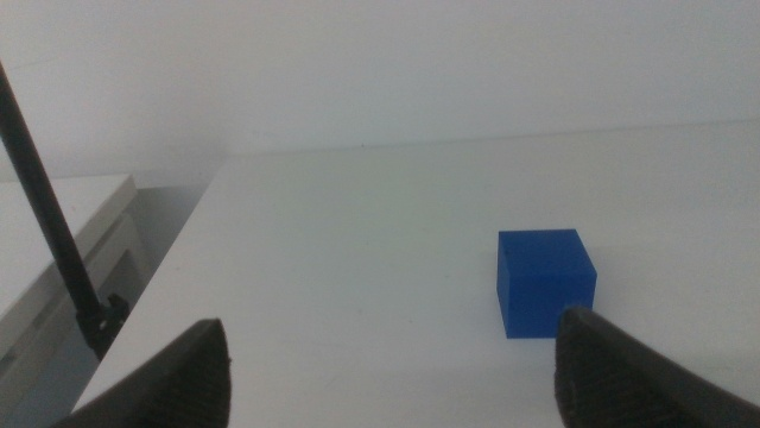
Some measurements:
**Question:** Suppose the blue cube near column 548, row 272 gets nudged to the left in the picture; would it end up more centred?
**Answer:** yes

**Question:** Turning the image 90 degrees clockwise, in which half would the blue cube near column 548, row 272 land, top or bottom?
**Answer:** bottom

